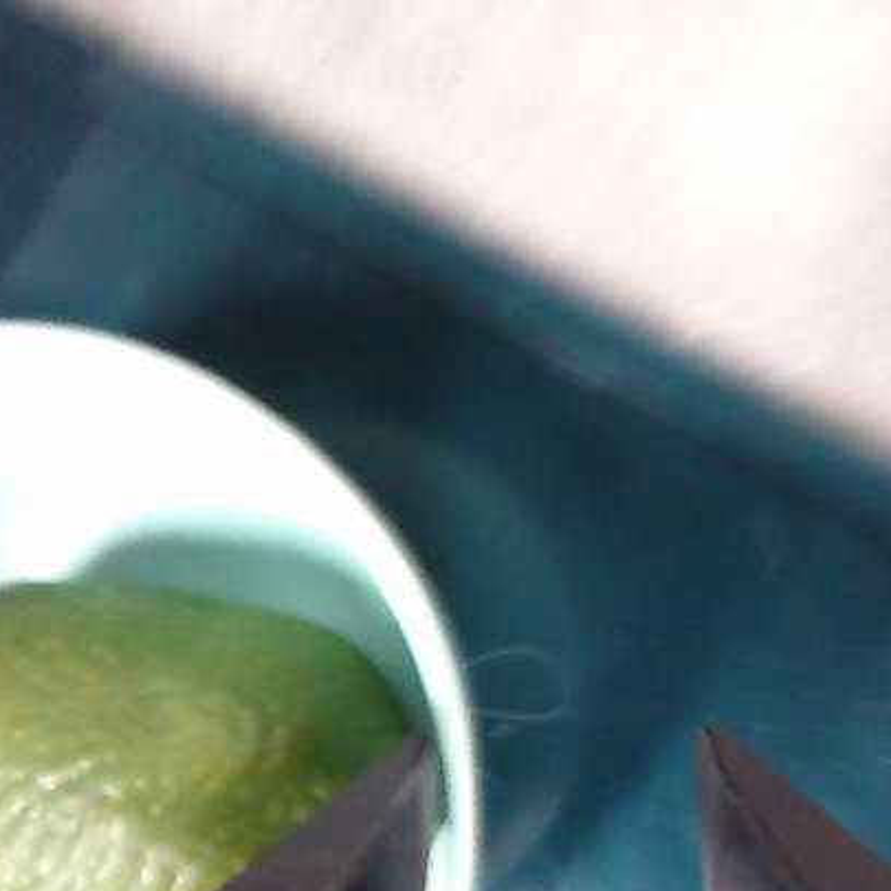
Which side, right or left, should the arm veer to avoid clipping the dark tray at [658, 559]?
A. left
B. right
A
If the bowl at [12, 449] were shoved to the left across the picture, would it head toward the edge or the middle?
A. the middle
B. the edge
B
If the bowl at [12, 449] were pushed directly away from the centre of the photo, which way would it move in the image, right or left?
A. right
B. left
B
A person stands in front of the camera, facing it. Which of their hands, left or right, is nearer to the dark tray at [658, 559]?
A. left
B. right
A
